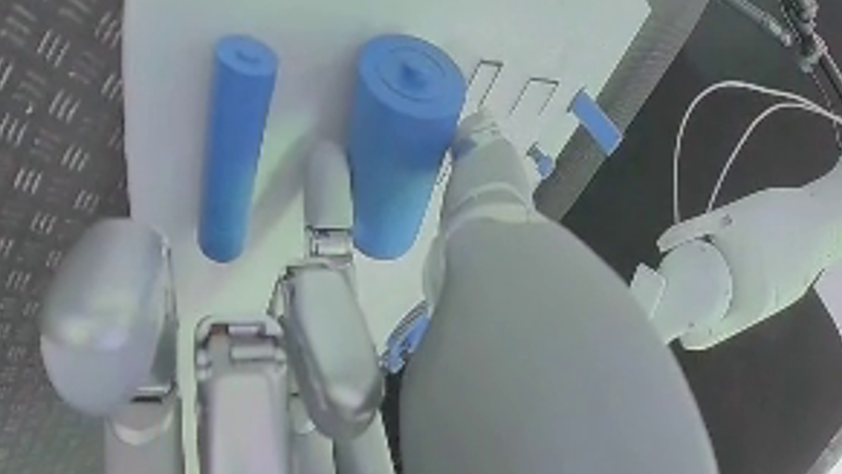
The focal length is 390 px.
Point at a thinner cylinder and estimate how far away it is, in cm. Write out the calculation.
Pixel: (241, 145)
Edge pixels: (213, 257), (249, 38)
Size in the image = √((249 − 213)² + (257 − 38)²) = 222 px
Physical size ≈ 4.9 cm
Depth = focal length × physical size / size in the image = 390 × 4.9 / 222 = 8.6 cm
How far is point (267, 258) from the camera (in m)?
0.15
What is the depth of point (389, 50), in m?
0.11
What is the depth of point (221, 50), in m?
0.07
